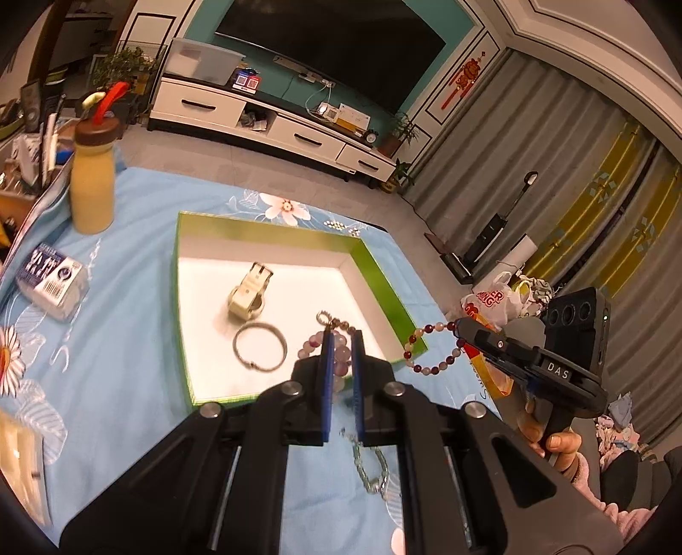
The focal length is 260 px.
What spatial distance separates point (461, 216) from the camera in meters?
2.29

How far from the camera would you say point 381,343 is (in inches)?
14.48

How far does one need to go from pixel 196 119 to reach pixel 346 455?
5.882 feet

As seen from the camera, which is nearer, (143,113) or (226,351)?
(226,351)

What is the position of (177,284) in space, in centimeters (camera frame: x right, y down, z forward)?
(-13.5, 1.1, 18.6)

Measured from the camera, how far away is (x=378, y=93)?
1.83 metres

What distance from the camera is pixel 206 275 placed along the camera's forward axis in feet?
0.96

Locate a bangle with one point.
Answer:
(259, 347)

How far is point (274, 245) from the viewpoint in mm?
342

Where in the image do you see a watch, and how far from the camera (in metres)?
(249, 294), 0.246 metres

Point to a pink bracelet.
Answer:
(339, 348)

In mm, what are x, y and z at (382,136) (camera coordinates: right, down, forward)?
(396, -1274, 2239)

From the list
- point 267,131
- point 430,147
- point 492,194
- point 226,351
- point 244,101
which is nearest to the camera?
point 226,351

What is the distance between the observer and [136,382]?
6.50 inches

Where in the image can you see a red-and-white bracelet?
(431, 348)

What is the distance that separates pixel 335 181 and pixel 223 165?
97.1cm

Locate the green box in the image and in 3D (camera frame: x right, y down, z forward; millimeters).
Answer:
(385,285), at (63, 21, 369)

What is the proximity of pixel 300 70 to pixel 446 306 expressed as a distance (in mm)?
1993

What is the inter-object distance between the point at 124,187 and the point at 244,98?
4.598 feet

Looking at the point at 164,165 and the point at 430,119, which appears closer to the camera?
the point at 164,165

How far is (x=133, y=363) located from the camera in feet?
0.57

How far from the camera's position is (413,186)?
2.74 metres

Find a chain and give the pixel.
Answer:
(371, 465)
